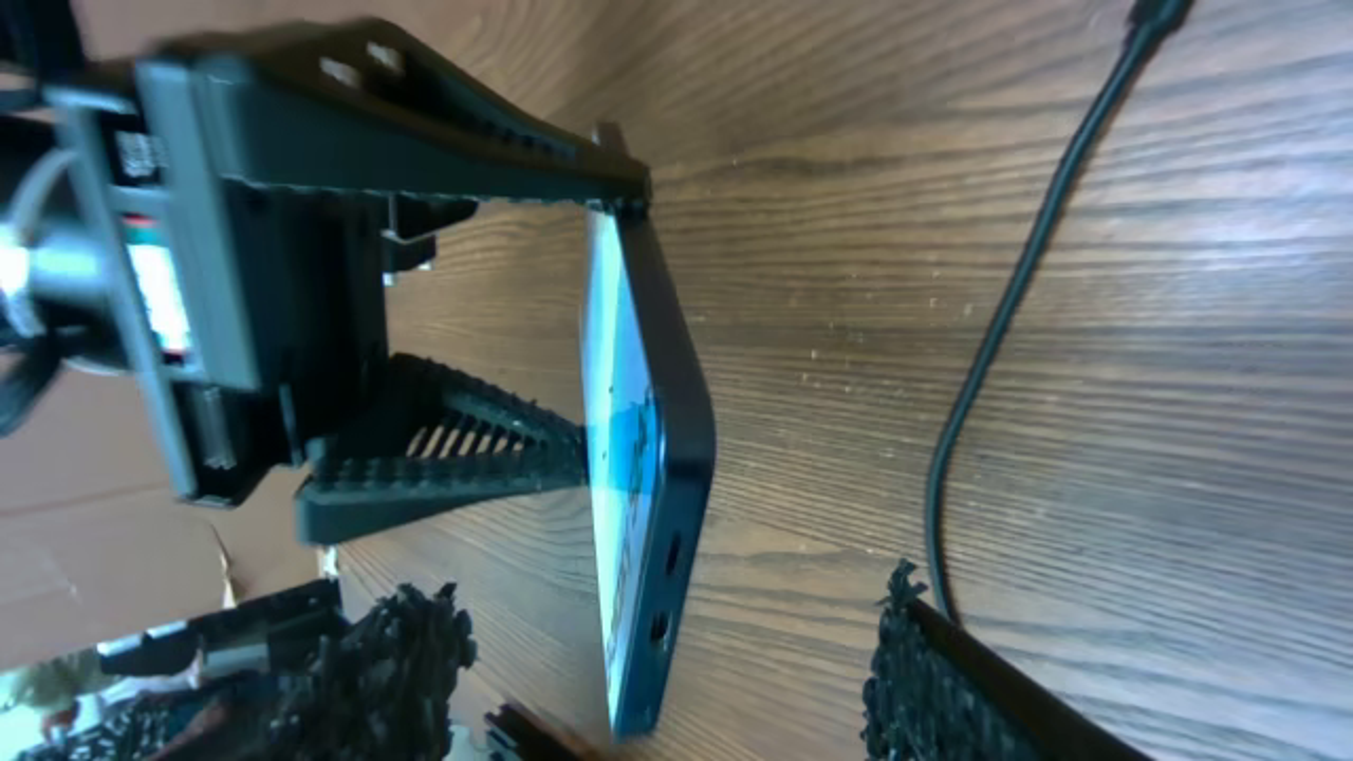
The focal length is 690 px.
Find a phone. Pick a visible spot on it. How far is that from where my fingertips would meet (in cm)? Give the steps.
Where the fingertips would meet: pixel (669, 629), depth ≈ 9.5 cm
Phone: pixel (645, 394), depth ≈ 10.0 cm
Forward = object depth - fingertip depth = 10.0 - 9.5 = 0.5 cm
Right of the fingertips ≈ -0.3 cm
Down from the fingertips ≈ -3.2 cm
Total distance = sqrt(forward^2 + right^2 + down^2) = sqrt(0.5^2 + (-0.3)^2 + (-3.2)^2) = 3.3 cm
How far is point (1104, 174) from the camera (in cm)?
19.4
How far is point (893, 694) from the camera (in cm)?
8.9
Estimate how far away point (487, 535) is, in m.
0.515
